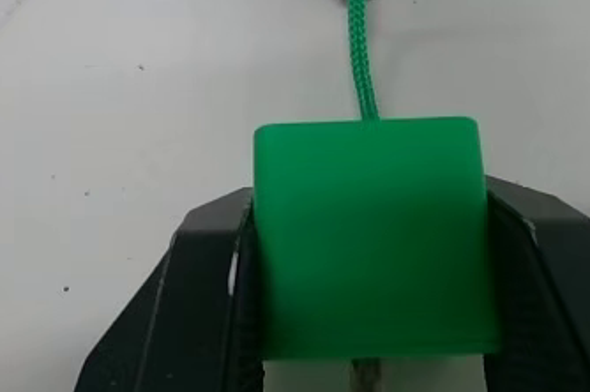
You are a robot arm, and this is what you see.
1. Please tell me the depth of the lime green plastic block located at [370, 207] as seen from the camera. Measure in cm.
8.1 cm, roughly.
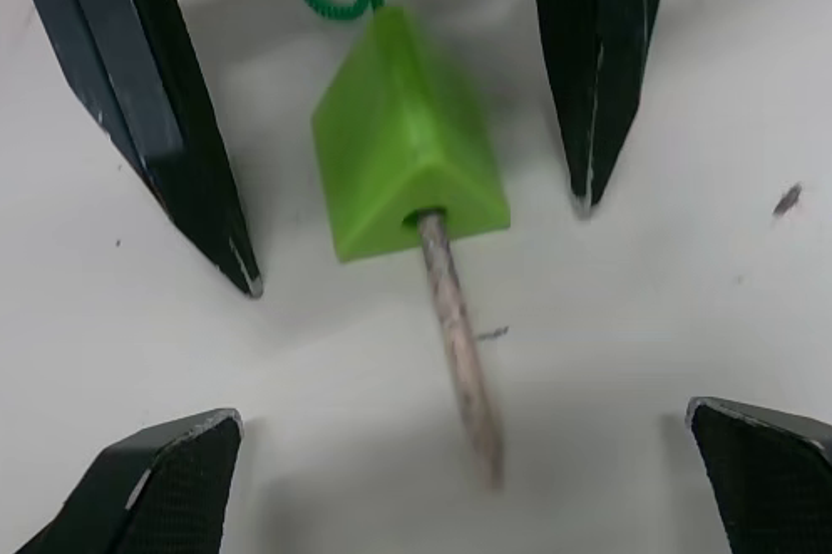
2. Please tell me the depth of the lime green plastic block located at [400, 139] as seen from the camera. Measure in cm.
9.6 cm, roughly.
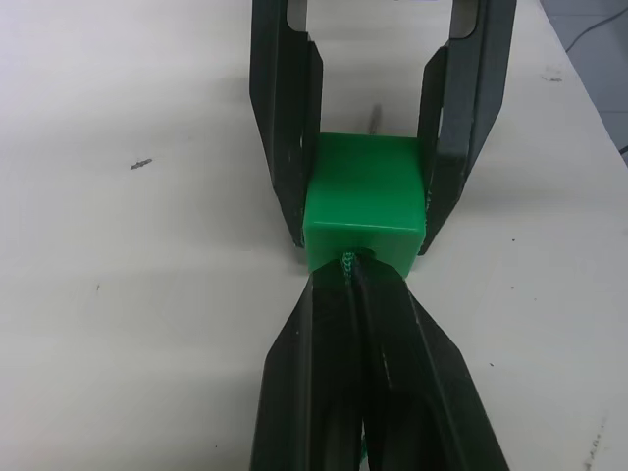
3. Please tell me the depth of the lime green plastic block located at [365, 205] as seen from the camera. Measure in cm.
8.8 cm, roughly.
